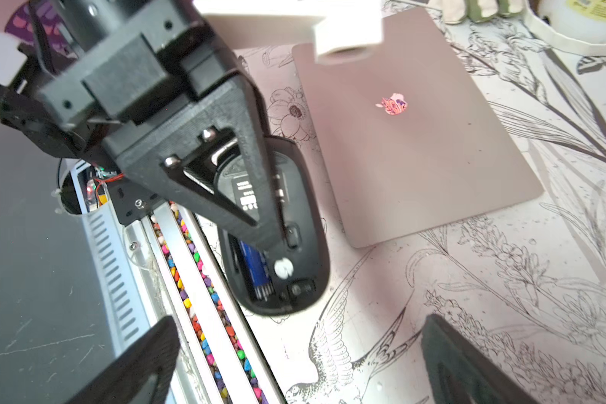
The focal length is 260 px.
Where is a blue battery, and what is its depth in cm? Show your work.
Position in the image: (253, 257)
Opposite edges: (250, 246), (266, 296)
Size in pixels = √((266 - 250)² + (296 - 246)²) = 52 px
True size ≈ 2.8 cm
Distance = focal length × true size / size in pixels = 260 × 2.8 / 52 = 14.0 cm
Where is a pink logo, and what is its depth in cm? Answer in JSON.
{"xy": [395, 105], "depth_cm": 35.0}
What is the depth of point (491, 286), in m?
0.26
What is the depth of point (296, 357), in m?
0.26
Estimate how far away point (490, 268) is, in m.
0.26
